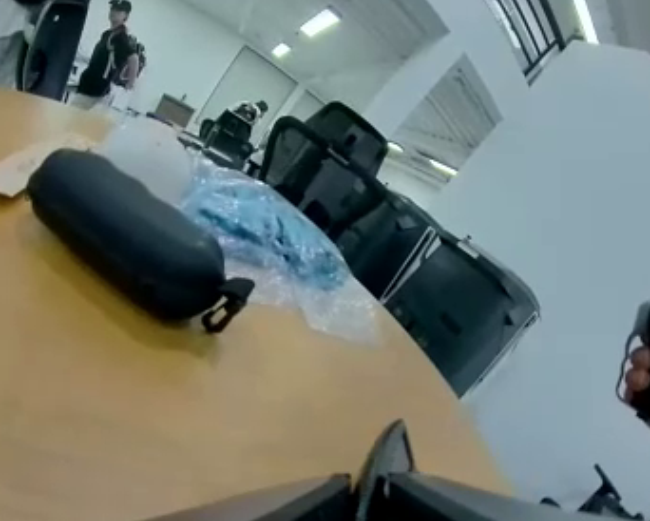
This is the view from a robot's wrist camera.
distance from camera to the spot at pixel (x=535, y=442)?
1.23 m.
Between the spot at pixel (x=362, y=215) and the spot at pixel (x=436, y=107), what's the distance?
~3.20 m
Roughly how far is the spot at pixel (x=535, y=442) from the spot at pixel (x=628, y=223) in the actual scene?
The distance is about 1.60 m.
Pick the nearer of the spot at pixel (x=487, y=350) and the spot at pixel (x=337, y=322).
Pretty sure it's the spot at pixel (x=337, y=322).
Distance of the spot at pixel (x=362, y=215) from the lens?
About 1.24 m from the camera.
Out of the spot at pixel (x=449, y=310) and the spot at pixel (x=628, y=223), which is closer in?
Closer: the spot at pixel (x=449, y=310)
